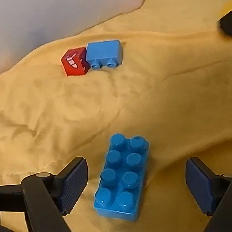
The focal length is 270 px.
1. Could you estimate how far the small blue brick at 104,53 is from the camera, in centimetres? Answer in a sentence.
Looking through the camera, the small blue brick at 104,53 is about 23.4 centimetres away.
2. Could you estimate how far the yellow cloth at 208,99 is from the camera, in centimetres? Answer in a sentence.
Looking through the camera, the yellow cloth at 208,99 is about 19.4 centimetres away.
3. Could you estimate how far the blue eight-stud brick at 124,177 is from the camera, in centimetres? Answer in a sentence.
Looking through the camera, the blue eight-stud brick at 124,177 is about 13.9 centimetres away.
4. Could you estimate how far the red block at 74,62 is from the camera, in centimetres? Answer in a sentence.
Looking through the camera, the red block at 74,62 is about 23.0 centimetres away.
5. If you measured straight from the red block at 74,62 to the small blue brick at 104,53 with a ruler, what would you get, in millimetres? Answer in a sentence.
As the crow flies, the red block at 74,62 to the small blue brick at 104,53 is 28 millimetres.
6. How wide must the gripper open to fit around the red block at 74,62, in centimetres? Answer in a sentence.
From the image, the width of the red block at 74,62 is estimated at 2.3 centimetres.
